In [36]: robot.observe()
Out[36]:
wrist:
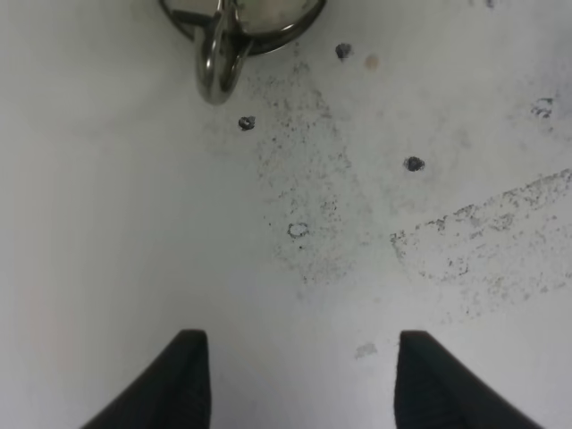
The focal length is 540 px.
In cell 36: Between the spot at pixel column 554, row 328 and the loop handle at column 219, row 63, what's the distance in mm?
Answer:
Approx. 217 millimeters
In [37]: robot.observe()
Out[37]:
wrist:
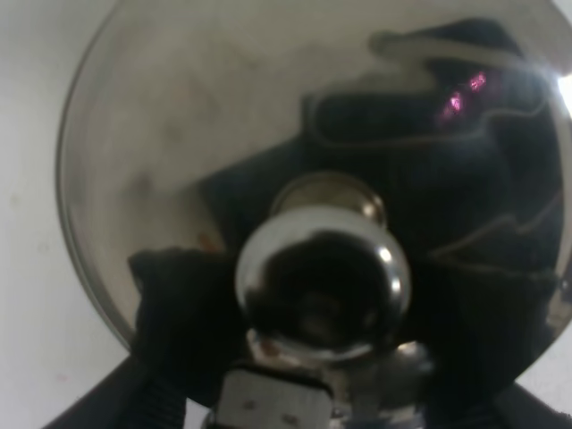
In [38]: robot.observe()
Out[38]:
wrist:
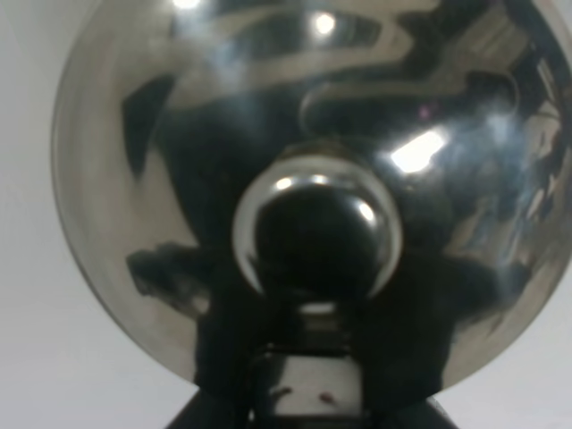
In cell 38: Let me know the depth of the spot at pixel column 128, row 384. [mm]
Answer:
Approx. 284 millimeters
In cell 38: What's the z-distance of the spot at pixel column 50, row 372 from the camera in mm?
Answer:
Approx. 288 millimeters
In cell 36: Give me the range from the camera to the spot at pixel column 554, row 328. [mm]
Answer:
Approx. 288 millimeters
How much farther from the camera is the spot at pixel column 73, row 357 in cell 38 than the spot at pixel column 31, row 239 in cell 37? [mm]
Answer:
111 millimeters
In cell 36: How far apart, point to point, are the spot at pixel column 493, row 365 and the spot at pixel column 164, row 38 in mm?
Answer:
Approx. 245 millimeters
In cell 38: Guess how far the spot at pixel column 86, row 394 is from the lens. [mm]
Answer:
Approx. 288 millimeters
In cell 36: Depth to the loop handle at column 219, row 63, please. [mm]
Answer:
Approx. 221 millimeters
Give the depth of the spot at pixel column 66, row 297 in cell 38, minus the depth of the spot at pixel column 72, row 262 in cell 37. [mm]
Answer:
105 millimeters
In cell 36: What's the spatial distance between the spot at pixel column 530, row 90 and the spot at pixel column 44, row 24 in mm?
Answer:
Approx. 252 millimeters
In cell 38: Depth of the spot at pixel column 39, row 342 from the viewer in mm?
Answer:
Approx. 286 millimeters
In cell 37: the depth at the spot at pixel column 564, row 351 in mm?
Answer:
Approx. 178 millimeters
